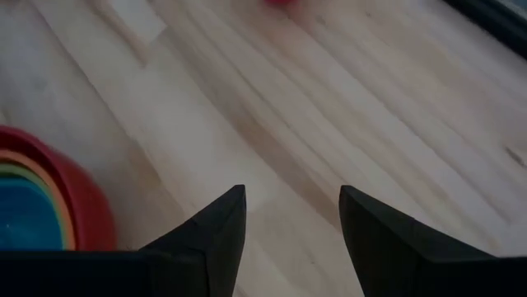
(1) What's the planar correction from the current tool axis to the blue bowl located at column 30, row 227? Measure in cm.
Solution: left by 29.0, down by 14.0
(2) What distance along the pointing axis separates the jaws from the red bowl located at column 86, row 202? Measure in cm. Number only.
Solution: 11.3
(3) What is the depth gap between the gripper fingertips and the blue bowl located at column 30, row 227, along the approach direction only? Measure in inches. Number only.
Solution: 6.5
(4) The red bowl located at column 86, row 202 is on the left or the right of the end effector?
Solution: left
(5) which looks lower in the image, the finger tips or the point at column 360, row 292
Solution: the point at column 360, row 292
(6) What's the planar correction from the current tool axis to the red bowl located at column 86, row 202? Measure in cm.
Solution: left by 17.3, down by 7.4
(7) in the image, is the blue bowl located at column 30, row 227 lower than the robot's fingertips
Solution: yes
